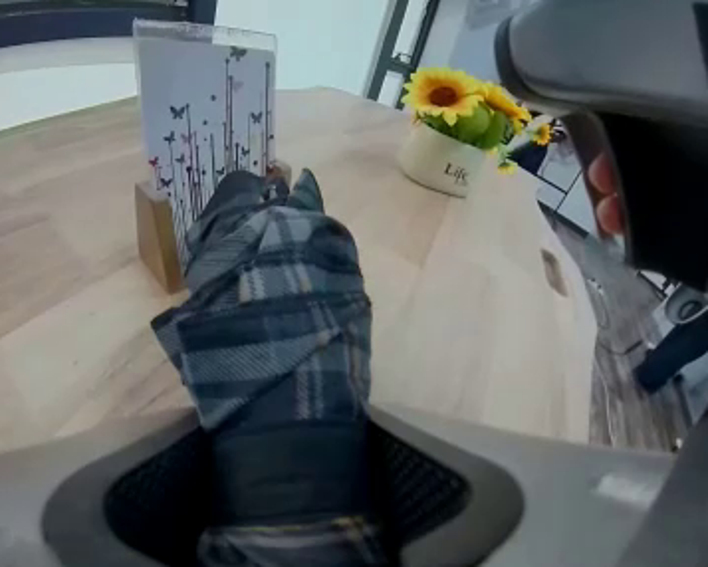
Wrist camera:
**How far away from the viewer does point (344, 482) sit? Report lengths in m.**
0.086m.

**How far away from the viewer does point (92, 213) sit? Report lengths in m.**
0.172m.

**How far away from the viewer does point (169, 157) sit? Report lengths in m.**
0.119m.

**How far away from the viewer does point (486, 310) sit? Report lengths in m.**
0.268m.

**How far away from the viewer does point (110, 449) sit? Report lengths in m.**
0.059m.

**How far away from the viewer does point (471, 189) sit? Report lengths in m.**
0.460m.

